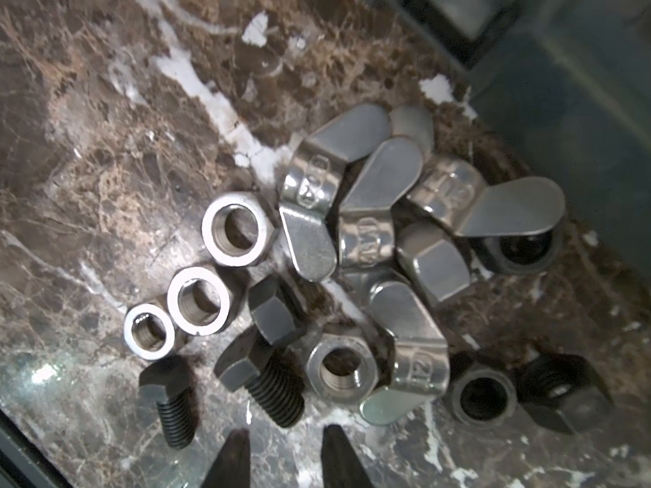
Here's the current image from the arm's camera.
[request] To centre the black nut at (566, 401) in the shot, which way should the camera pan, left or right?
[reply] Right.
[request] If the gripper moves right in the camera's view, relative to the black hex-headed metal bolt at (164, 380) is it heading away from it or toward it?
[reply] Away from it.
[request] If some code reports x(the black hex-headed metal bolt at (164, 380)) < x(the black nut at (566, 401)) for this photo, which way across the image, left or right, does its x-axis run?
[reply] Right.
